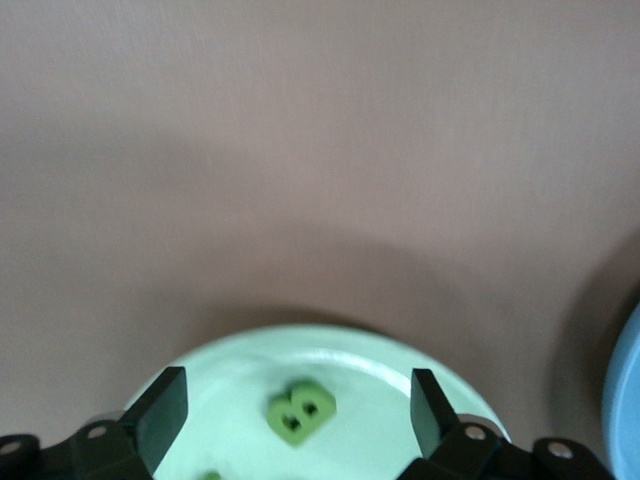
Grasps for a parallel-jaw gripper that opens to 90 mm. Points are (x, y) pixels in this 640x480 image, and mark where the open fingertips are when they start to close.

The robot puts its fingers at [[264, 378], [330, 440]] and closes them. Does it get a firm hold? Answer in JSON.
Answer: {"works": true}

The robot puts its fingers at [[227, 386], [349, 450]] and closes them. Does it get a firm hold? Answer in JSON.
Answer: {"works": true}

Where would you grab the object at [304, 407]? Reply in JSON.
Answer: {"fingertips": [[264, 375], [333, 440]]}

